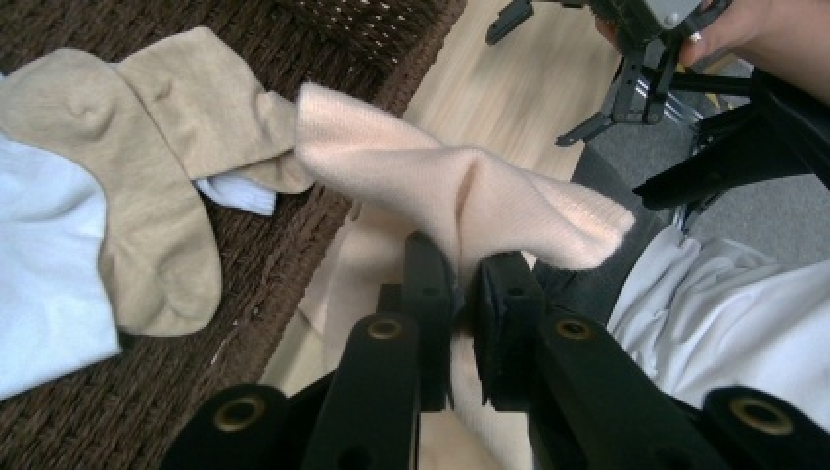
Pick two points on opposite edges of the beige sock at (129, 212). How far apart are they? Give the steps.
Physical span ≈ 16.1 cm
Opposite edges: (39, 62), (198, 327)
Span in pixels = √((198 − 39)² + (327 − 62)²) = 309 px
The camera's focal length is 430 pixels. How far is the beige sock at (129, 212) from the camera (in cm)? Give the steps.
Distance from the camera = focal length × physical span / span in pixels = 430 × 16.1 / 309 = 22.4 cm
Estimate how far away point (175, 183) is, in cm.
24.5
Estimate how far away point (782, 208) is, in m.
1.504
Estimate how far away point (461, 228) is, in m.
0.098
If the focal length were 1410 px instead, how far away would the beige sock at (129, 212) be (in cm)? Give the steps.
Distance from the camera = focal length × physical span / span in pixels = 1410 × 16.1 / 309 = 73.5 cm
